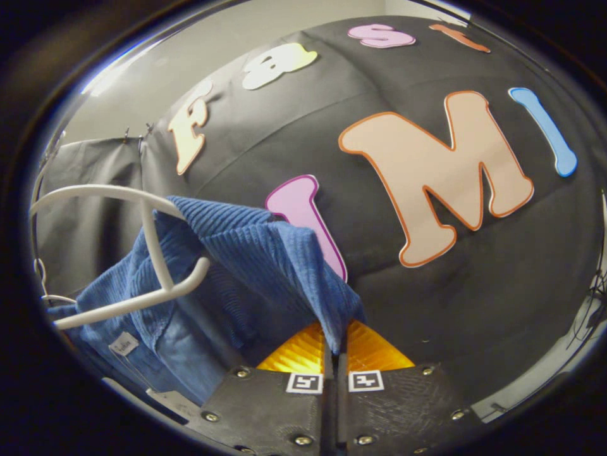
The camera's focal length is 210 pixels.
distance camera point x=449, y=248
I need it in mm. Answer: 292 millimetres
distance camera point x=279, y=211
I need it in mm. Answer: 397 millimetres
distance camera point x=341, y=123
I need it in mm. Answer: 339 millimetres
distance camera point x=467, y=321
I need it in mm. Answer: 276 millimetres
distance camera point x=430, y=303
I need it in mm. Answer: 311 millimetres
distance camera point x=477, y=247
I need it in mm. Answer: 269 millimetres
